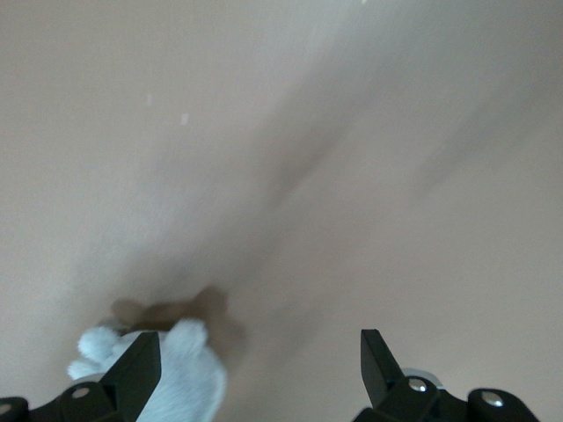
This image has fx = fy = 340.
Give the vertical distance between the gripper's pointing direction and the small grey plush toy in the hand-mounted camera view.
down: 0.078 meters
How far should the end effector advance along its axis to be level with the small grey plush toy?
0.069 meters
gripper to the small grey plush toy: go left or go right?
left
